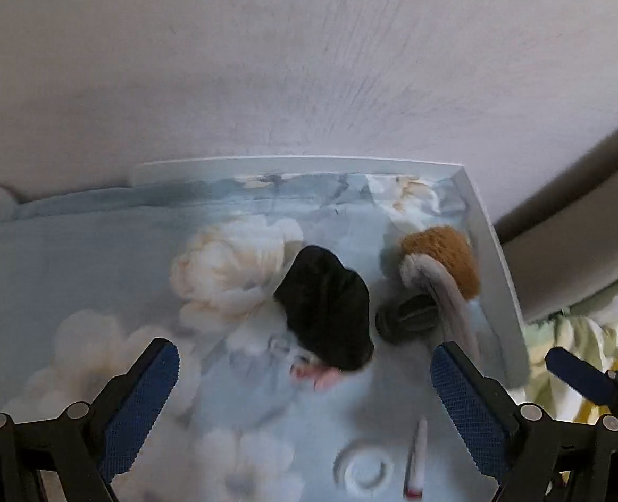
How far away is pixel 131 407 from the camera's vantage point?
74 millimetres

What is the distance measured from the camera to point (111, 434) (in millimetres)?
63

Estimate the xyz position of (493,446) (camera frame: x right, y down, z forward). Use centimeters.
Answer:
(4.9, 5.1, 6.5)

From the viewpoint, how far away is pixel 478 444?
2.81 inches

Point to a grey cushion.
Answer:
[614,226]

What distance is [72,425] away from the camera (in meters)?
0.059

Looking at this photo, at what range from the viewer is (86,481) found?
0.146 ft

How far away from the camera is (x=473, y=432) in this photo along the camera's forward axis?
7.5cm

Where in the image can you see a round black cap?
[408,319]

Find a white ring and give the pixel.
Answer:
[367, 471]

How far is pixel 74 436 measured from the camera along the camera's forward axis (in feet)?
0.184

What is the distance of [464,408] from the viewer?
81mm

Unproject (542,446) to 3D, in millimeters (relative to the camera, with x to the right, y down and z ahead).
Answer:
(58, 46, 54)

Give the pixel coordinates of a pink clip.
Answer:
[319, 376]
